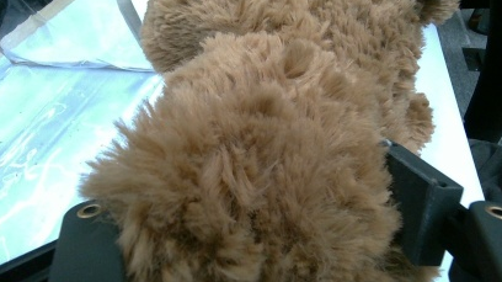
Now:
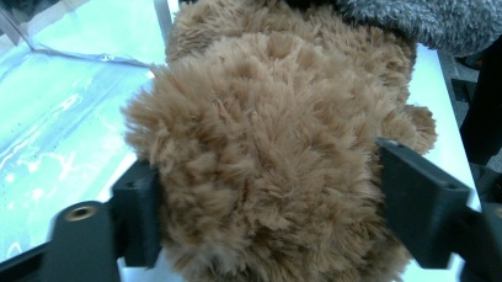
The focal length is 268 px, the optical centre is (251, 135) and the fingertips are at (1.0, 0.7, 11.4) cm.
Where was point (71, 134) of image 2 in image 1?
[52, 149]
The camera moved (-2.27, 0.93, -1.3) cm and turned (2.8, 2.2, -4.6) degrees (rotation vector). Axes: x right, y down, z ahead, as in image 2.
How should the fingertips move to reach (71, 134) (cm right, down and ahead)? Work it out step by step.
Same point in image 1: (52, 149)
Lens distortion: small
With the camera's turn undone = (52, 149) rotated by (-2.8, -2.2, 4.6) degrees = (34, 146)
Disparity in x = 34 - 71 = -37 px
Pixels from centre = 34 - 251 = -217 px
Depth = (focal length * move right - pixels from centre * move ahead) / disparity = (268 * (-2.27) - (-217) * (-1.3)) / (-37) = (-608.36 - 282.1) / (-37) = -890.46 / (-37) = 24.1 cm
Right of the camera = (x - centre x) * depth / focal length = (71 - 251) * 24.1 / 268 = -16.2 cm
Down from the camera = (y - centre y) * depth / focal length = (134 - 135) * 24.1 / 268 = -0.1 cm
Offset = (right, down, depth) - fingertips = (-16.2, -0.1, 24.1) - (1.0, 0.7, 11.4) = (-17.2, -0.8, 12.7) cm
Would the fingertips close on that exact spot? no
